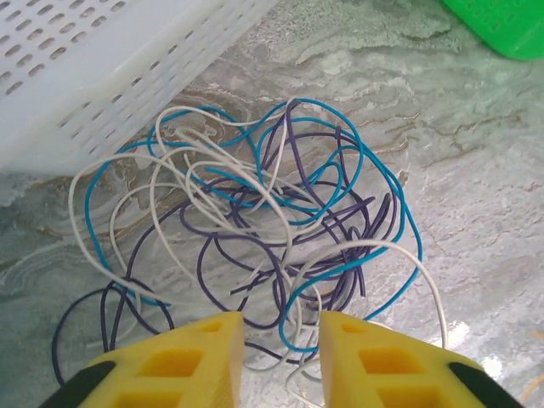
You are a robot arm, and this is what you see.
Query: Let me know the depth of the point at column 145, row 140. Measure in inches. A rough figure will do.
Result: 8 inches
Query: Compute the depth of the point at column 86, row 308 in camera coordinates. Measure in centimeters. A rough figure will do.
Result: 17 centimeters
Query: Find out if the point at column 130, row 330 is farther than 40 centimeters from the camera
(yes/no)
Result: no
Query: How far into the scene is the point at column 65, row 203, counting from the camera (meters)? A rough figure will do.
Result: 0.18 meters
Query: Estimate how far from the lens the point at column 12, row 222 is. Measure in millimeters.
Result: 175 millimeters
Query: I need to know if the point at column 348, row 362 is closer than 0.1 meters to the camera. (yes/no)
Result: yes
